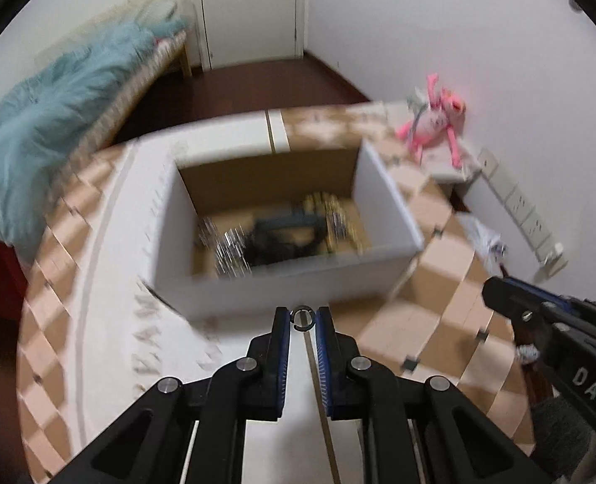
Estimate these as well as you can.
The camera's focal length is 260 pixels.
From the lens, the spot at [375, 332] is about 0.191 m away.
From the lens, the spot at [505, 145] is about 0.524 m away.
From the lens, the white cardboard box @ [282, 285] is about 0.162 m away.
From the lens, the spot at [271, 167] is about 0.226 m away.
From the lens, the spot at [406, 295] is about 0.209 m away.
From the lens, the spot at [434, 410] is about 0.048 m away.
